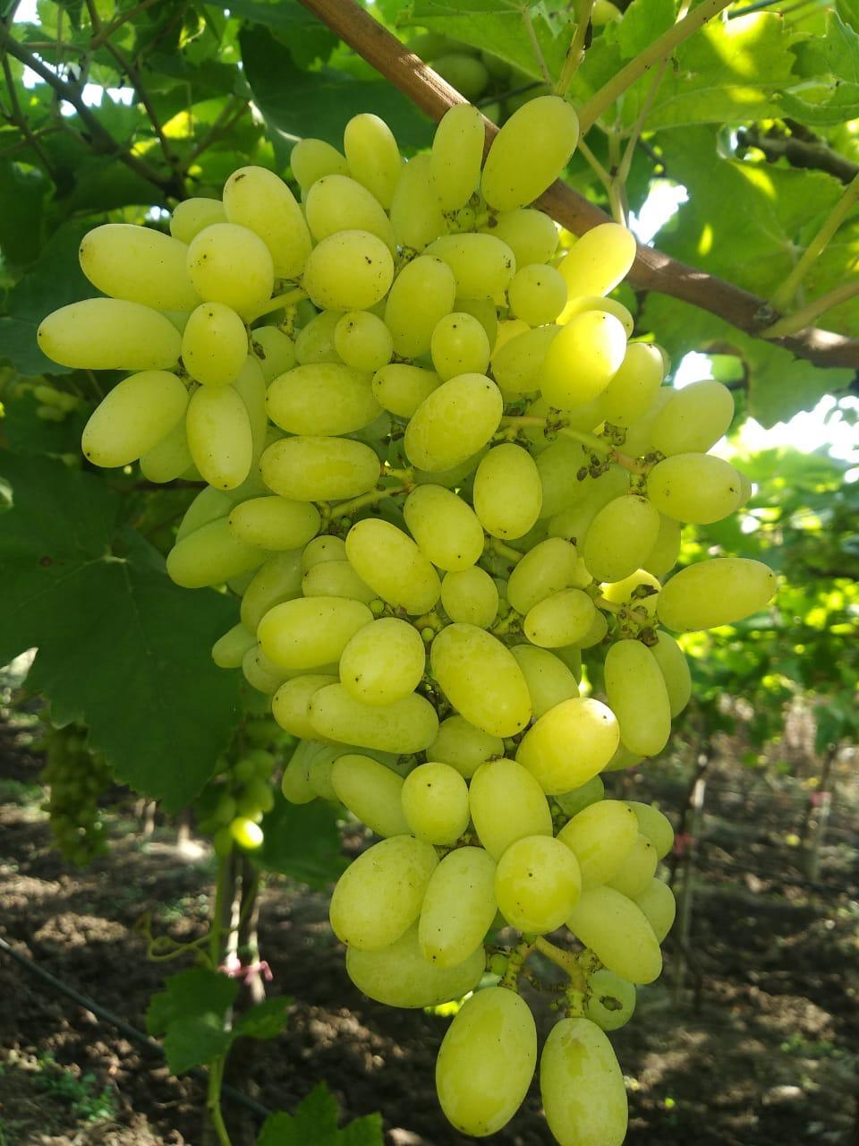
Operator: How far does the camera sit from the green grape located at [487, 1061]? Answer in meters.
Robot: ~0.249 m
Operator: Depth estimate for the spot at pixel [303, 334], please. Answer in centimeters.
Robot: ~28.4 cm
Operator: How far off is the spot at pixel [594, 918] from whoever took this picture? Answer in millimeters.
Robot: ~260 mm
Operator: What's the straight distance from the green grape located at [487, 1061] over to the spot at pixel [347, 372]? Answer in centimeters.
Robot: ~13.4 cm
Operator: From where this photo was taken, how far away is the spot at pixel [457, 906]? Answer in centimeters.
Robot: ~25.2 cm
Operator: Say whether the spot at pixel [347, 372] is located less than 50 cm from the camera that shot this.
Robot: yes
